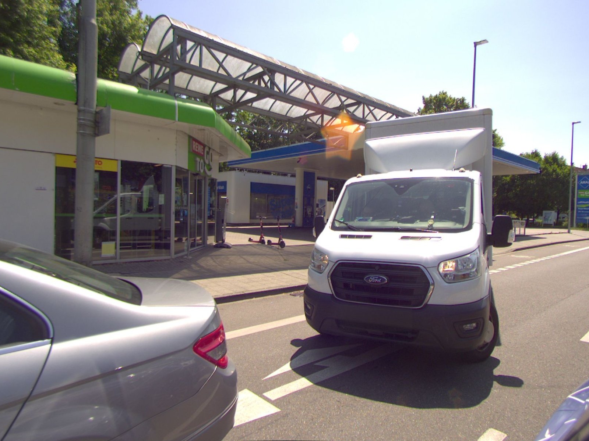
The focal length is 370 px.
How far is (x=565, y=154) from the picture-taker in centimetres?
5605

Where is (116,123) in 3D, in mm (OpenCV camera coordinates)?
(-4227, -2230, 8569)

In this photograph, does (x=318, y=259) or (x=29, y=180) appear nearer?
(x=318, y=259)

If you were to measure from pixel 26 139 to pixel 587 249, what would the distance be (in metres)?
23.0

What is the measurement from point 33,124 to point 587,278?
44.4 ft

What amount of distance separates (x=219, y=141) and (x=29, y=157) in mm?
4940

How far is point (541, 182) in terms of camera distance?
53.3 meters

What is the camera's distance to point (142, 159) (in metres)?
8.97

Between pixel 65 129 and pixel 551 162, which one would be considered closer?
pixel 65 129

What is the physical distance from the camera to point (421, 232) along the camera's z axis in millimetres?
3900

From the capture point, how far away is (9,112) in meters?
7.19

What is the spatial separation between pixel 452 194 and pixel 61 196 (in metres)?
7.95

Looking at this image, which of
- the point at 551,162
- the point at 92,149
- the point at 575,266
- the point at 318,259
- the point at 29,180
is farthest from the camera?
the point at 551,162

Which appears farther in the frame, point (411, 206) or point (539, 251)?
point (539, 251)

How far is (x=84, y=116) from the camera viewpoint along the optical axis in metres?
6.98

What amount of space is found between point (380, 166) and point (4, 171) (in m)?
7.33

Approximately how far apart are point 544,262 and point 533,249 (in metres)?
5.69

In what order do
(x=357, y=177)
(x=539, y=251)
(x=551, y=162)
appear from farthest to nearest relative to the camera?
1. (x=551, y=162)
2. (x=539, y=251)
3. (x=357, y=177)

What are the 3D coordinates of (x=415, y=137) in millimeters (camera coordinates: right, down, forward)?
(2008, -1319, 6091)

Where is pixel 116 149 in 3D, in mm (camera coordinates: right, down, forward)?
(-4231, -1619, 8567)

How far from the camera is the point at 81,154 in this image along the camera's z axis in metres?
7.01

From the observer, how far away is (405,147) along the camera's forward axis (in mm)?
6051

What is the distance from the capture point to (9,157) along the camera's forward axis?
724 cm
